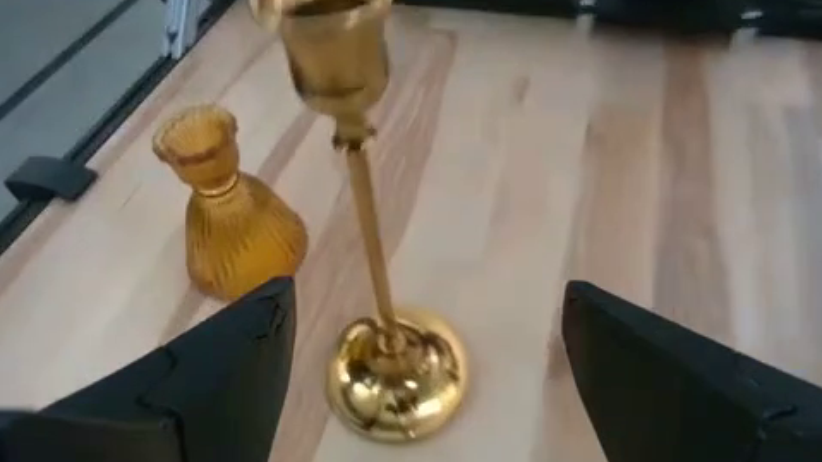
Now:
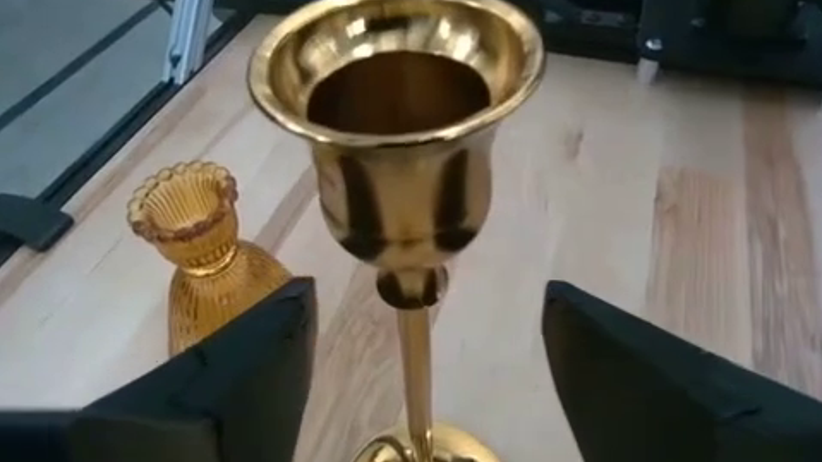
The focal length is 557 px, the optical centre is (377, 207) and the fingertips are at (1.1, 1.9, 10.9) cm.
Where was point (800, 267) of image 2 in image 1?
[699, 178]
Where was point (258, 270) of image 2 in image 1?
[258, 198]
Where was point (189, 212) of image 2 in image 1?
[201, 142]
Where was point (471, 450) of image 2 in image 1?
[435, 327]
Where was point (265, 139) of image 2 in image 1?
[259, 97]
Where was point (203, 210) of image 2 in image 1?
[212, 140]
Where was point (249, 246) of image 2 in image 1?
[250, 178]
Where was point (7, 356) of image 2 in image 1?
[48, 292]
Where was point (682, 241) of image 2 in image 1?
[604, 163]
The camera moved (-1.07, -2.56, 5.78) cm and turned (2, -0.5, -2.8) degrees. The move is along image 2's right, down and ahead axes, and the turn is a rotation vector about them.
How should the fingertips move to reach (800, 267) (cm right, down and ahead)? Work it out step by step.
Match in image 1: (699, 178)
Lens distortion: small
Corrected for the turn = (699, 178) rotated by (-2, 0.5, 2.8) degrees = (706, 213)
Parallax in x = 706 - 800 = -94 px
Pixels from centre = 706 - 377 = 329 px
Depth = (focal length * move right - pixels from centre * move ahead) / parallax = (557 * (-1.07) - 329 * 5.78) / (-94) = (-595.99 - 1901.62) / (-94) = -2497.61 / (-94) = 26.6 cm
Right of the camera ~ 20.4 cm
Down from the camera ~ 2.9 cm
Offset = (right, down, depth) - fingertips = (20.4, 2.9, 26.6) - (1.1, 1.9, 10.9) = (19.3, 1.0, 15.7) cm
Between the fingers? no
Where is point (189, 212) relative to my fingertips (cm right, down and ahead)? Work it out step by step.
Match in image 1: (201, 142)
Lens distortion: small
Corrected for the turn = (201, 142) rotated by (-2, 0.5, 2.8) degrees = (210, 153)
Parallax in y = 153 - 212 = -59 px
Pixels from centre = 153 - 207 = -54 px
Depth = (focal length * move down - pixels from centre * move ahead) / parallax = (557 * (-2.56) - (-54) * 5.78) / (-59) = (-1425.92 - (-312.12)) / (-59) = -1113.8 / (-59) = 18.9 cm
Right of the camera = (x - centre x) * depth / focal length = (189 - 377) * 18.9 / 557 = -6.4 cm
Down from the camera = (y - centre y) * depth / focal length = (212 - 207) * 18.9 / 557 = 0.2 cm
Offset = (right, down, depth) - fingertips = (-6.4, 0.2, 18.9) - (1.1, 1.9, 10.9) = (-7.5, -1.7, 8.0) cm
Between the fingers? no
